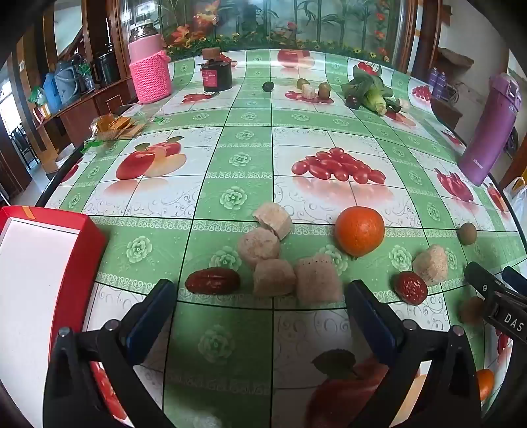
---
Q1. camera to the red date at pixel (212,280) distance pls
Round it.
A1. roughly 10 cm

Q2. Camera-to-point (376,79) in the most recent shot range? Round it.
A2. roughly 27 cm

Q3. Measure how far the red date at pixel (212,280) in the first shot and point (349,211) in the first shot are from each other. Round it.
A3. roughly 9 cm

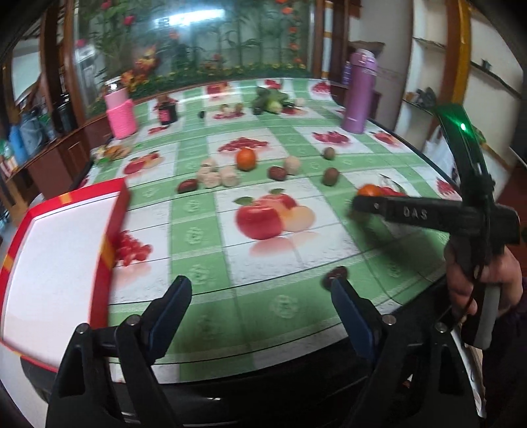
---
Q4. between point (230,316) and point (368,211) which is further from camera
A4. point (368,211)

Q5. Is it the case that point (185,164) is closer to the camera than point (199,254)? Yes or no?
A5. no

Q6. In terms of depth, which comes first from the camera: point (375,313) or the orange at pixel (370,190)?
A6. point (375,313)

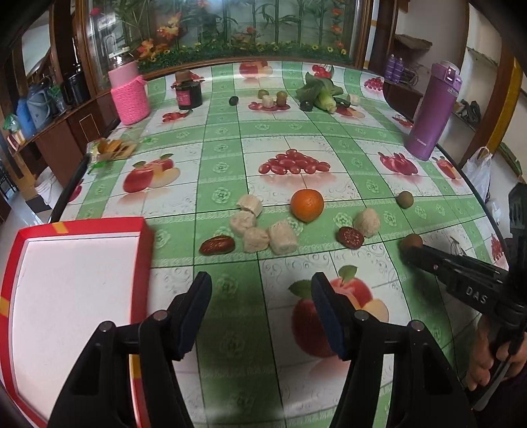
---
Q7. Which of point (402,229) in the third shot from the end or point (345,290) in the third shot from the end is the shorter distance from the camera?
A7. point (345,290) in the third shot from the end

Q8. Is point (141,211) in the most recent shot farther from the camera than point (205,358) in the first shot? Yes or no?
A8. yes

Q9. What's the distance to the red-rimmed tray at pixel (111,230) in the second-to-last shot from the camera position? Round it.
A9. roughly 19 cm

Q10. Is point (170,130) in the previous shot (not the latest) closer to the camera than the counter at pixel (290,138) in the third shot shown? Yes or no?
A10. no

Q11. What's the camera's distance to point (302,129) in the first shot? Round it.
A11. roughly 22 cm

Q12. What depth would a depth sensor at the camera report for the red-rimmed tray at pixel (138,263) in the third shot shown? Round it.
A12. roughly 14 cm

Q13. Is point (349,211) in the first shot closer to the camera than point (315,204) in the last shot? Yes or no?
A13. yes

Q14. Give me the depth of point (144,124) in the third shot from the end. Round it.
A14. roughly 24 cm

